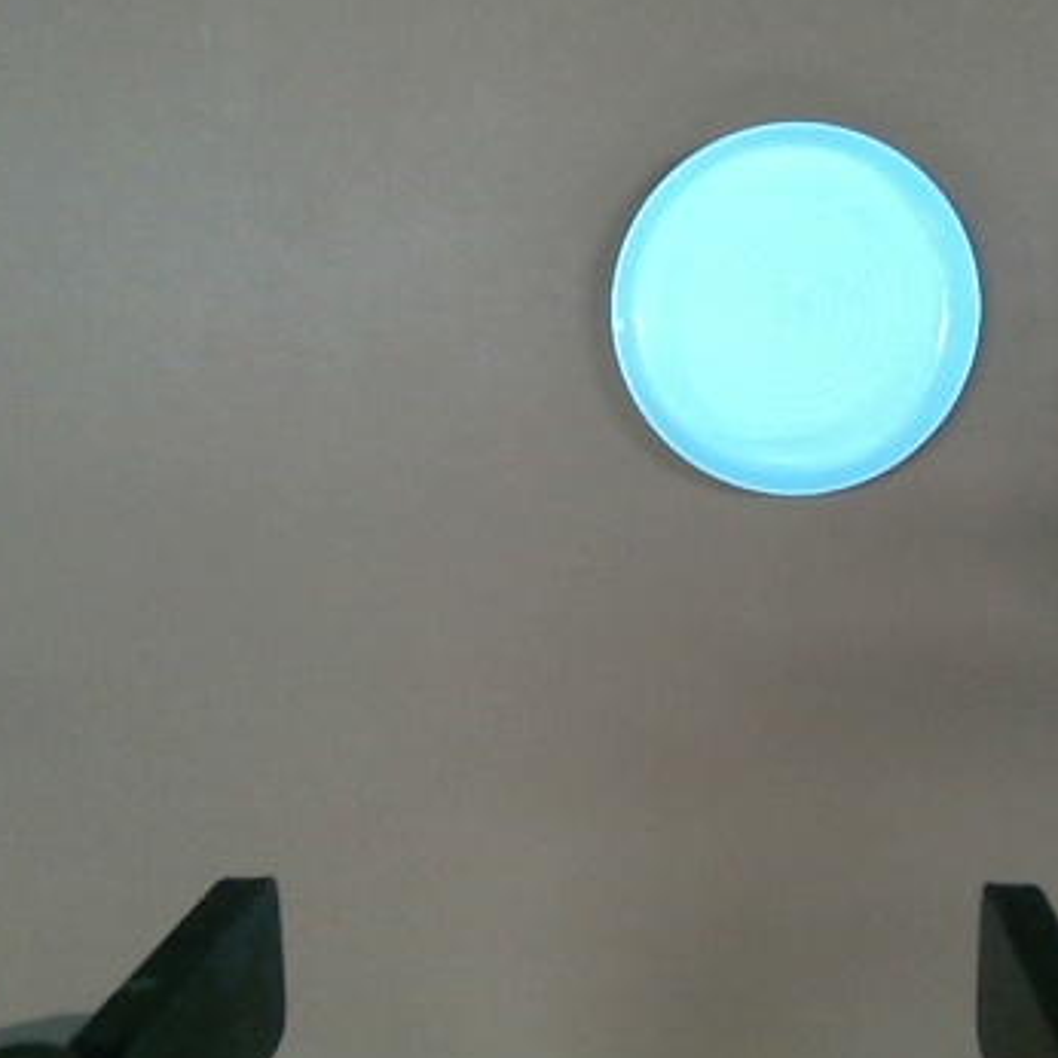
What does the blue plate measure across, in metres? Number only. 0.186
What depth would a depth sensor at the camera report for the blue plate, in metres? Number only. 0.609
